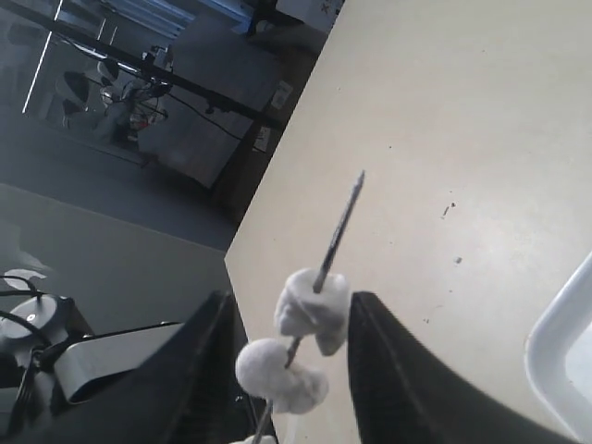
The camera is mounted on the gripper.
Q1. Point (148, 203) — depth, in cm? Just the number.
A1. 180.8

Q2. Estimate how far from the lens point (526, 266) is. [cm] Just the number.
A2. 29.2

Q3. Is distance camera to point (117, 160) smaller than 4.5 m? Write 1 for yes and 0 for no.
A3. 1

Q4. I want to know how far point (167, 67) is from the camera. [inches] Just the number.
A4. 75.5

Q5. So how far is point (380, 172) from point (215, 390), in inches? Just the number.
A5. 16.8

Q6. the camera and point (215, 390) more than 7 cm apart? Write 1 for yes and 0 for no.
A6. 1

